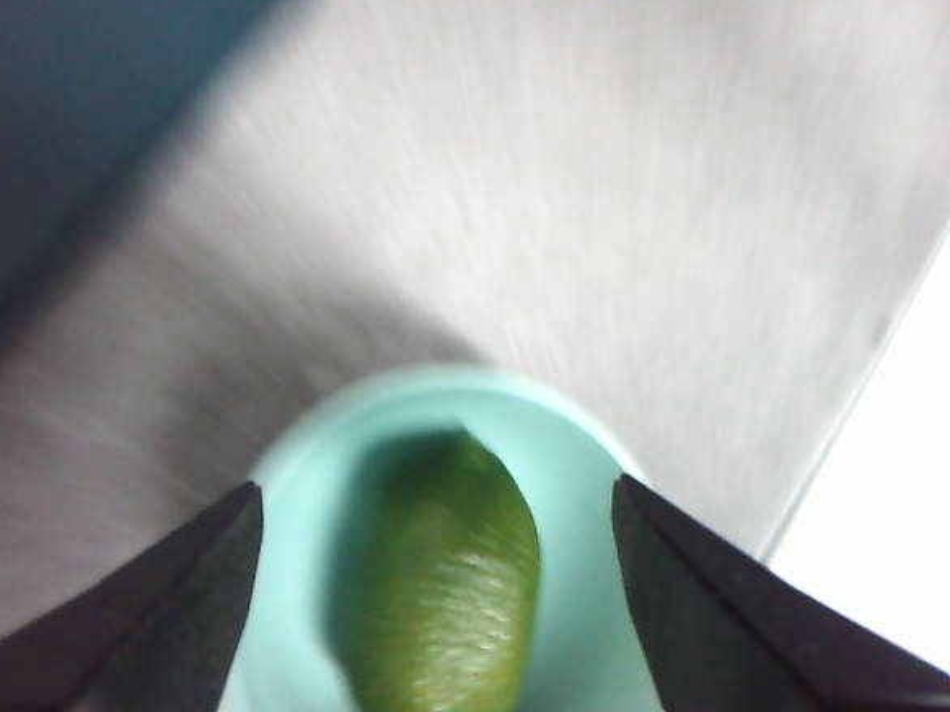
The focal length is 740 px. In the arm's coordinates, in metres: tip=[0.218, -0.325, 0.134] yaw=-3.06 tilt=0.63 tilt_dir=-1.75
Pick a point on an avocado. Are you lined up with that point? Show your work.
Avocado: at (445, 597)
Spot straight below the gripper: (391, 503)
Offset right in the picture ~ 0.012 m
Offset up in the picture ~ -0.023 m
Picture right, in the arm's axes = (cos(yaw), sin(yaw)) = (cos(-3.06), sin(-3.06)) = (-0.997, -0.082)
Picture up, in the arm's axes = (-sin(yaw), cos(yaw)) = (0.082, -0.997)
Move = offset right * picture right + offset up * picture up = 0.012 * (-0.997, -0.082) + (-0.023) * (0.082, -0.997) = (-0.014, 0.022) m
New position = tip + move = (0.218, -0.325) + (-0.014, 0.022) = (0.204, -0.303) m
Length of the move = sqrt((-0.014)**2 + 0.022**2) = 0.026 m
Lined up (within 0.02 m)? 0.026 >= 0.02, so no
